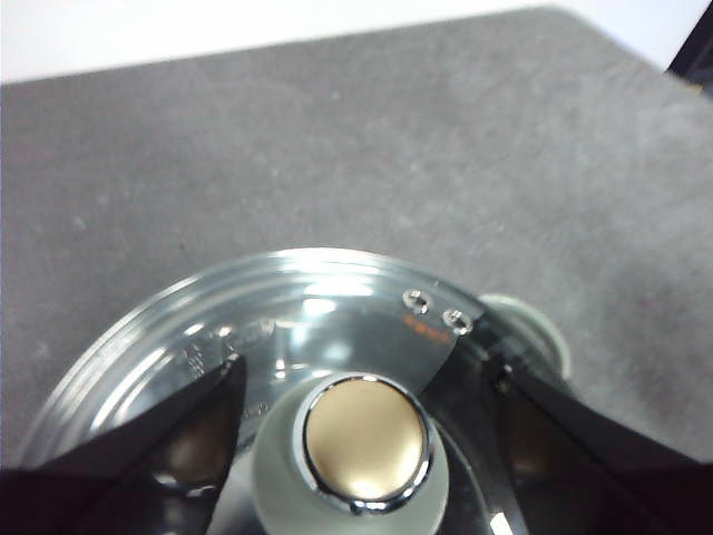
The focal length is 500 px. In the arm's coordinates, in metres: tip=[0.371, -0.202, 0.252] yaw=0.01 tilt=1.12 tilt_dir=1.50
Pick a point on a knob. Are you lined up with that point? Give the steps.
Knob: pixel (363, 439)
Spot straight below the gripper: (345, 436)
Gap right in the image ≈ 0.006 m
Gap up in the image ≈ -0.001 m
Image right, in the arm's axes = (cos(yaw), sin(yaw)) = (cos(0.01), sin(0.01)) = (1.000, 0.010)
Image up, in the arm's axes = (-sin(yaw), cos(yaw)) = (-0.010, 1.000)
Move = gap right · image right + gap up · image up = 0.006 · (1.000, 0.010) + (-0.001) · (-0.010, 1.000) = (0.006, -0.001) m
New position = tip + move = (0.371, -0.202) + (0.006, -0.001) = (0.377, -0.203) m
Length of the move = √(0.006² + (-0.001)²) = 0.006 m
Lined up (within 0.02 m)? 0.006 < 0.02, so yes
